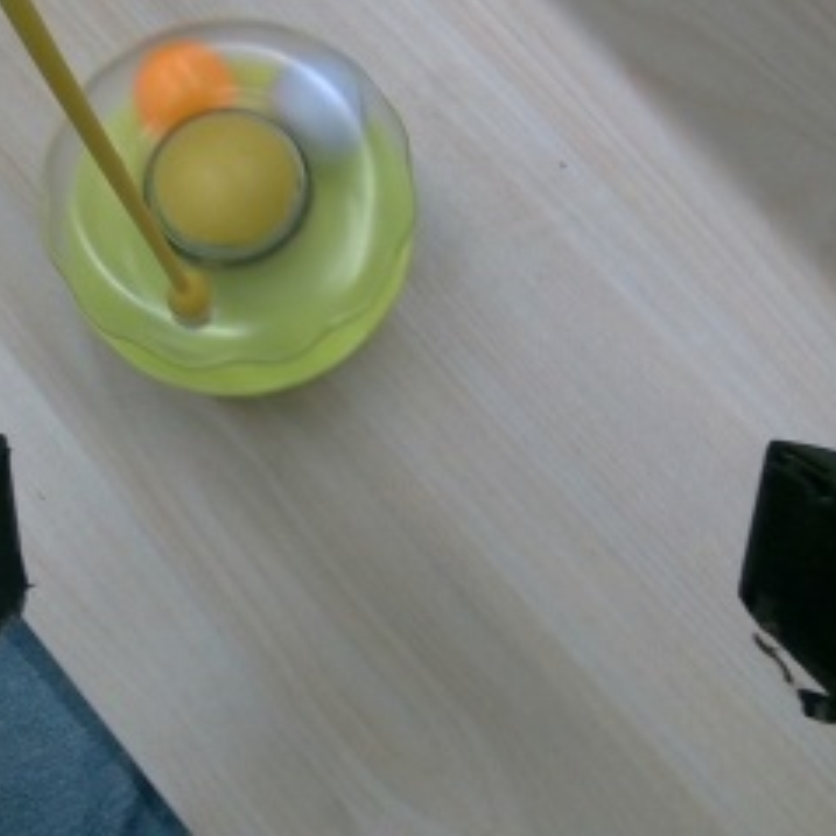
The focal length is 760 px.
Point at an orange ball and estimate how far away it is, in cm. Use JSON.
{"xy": [183, 82], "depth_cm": 16.8}
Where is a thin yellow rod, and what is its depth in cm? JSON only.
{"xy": [187, 285], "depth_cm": 16.2}
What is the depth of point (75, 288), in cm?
16.9
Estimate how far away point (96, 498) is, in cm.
21.2
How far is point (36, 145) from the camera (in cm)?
22.8
